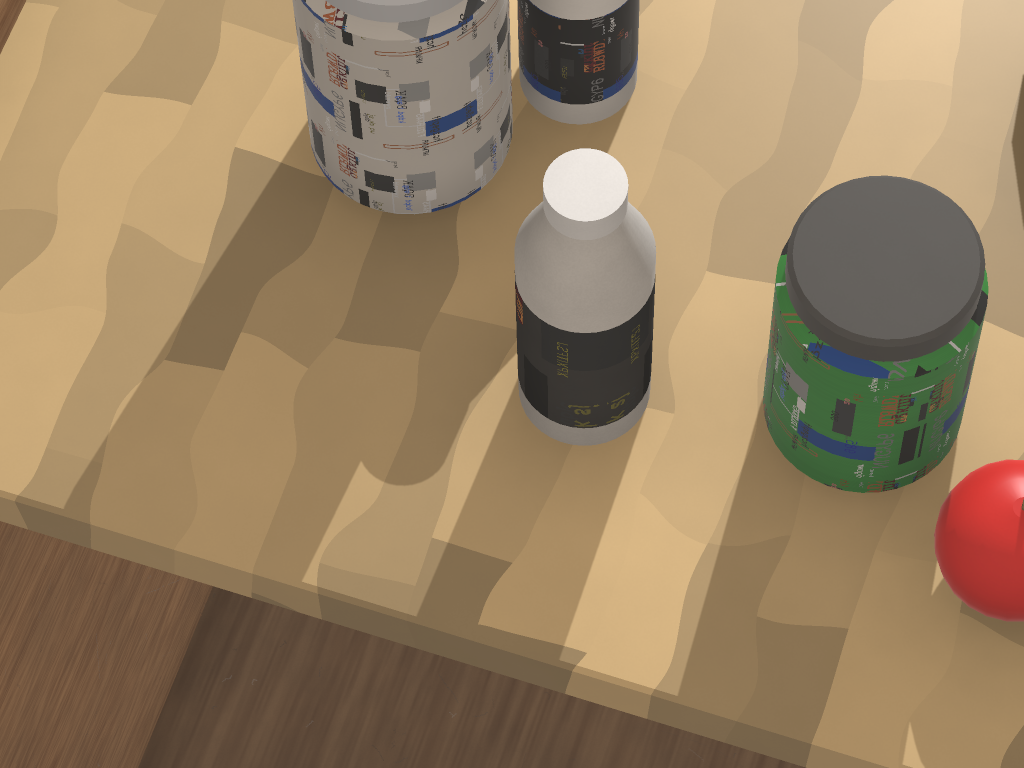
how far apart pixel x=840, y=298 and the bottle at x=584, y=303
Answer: 9 centimetres
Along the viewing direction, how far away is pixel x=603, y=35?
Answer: 133 centimetres
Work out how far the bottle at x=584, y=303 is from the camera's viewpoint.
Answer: 122 centimetres
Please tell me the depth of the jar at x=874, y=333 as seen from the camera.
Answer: 120 centimetres
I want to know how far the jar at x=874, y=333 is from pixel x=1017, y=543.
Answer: 10 centimetres
